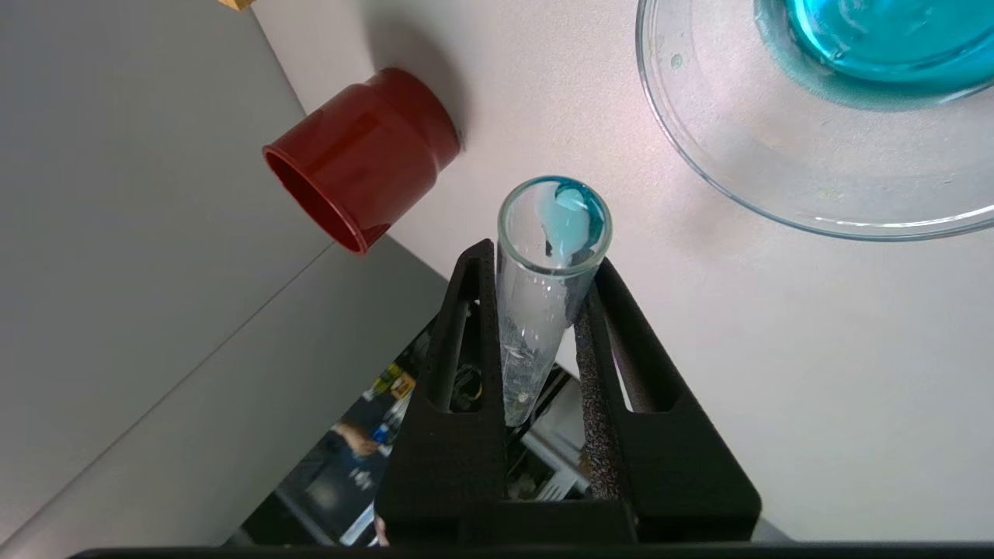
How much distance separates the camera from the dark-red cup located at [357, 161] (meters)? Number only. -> 0.269
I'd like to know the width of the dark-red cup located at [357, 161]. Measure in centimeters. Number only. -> 7.5
